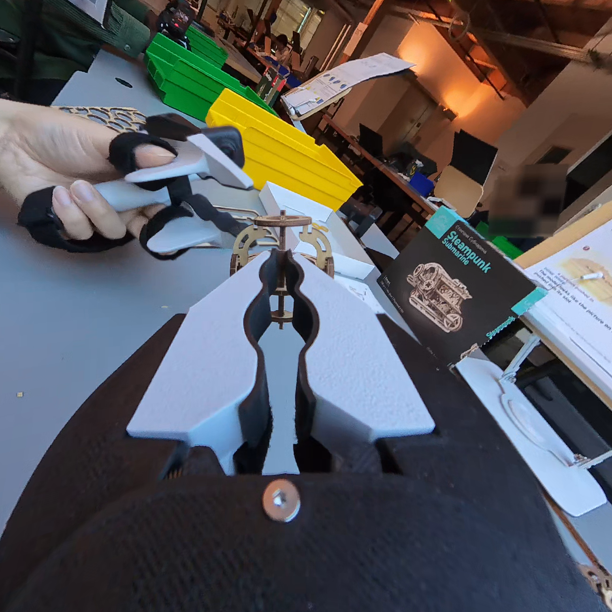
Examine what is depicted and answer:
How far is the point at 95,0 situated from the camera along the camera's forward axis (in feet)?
1.605

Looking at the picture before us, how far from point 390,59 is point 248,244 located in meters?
1.404

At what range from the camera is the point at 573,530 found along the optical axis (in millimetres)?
403

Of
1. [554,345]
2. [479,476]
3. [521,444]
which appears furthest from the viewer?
[521,444]

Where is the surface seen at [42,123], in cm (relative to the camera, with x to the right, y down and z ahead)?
(-18.0, -12.6, 19.6)

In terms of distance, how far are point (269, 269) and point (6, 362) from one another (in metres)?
0.179

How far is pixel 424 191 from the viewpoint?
240.8cm

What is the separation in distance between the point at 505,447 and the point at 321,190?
634 mm

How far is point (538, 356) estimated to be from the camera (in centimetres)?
130.6

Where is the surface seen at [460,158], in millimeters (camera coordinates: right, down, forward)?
(974, -953, 2007)

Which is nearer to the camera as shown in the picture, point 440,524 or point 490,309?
point 440,524

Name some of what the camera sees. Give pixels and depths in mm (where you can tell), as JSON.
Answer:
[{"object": "grey table", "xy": [31, 330], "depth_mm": 198}, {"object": "stand", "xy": [540, 434], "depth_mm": 514}, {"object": "black kit box", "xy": [453, 285], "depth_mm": 485}, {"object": "small wooden model", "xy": [280, 240]}, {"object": "white box", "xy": [301, 211]}]

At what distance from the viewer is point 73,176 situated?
22.2cm

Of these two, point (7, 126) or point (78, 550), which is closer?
point (78, 550)

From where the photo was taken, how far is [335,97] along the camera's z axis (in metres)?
1.062

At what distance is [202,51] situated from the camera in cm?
126.8

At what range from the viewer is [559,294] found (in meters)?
0.449

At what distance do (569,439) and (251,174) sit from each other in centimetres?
129.9
